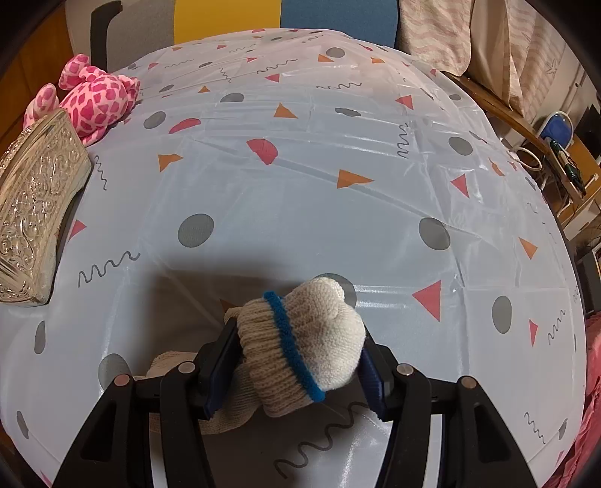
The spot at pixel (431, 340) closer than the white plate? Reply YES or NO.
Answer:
no white plate in this image
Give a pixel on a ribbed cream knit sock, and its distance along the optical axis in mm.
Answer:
(305, 345), 83 mm
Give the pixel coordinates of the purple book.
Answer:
not in the image
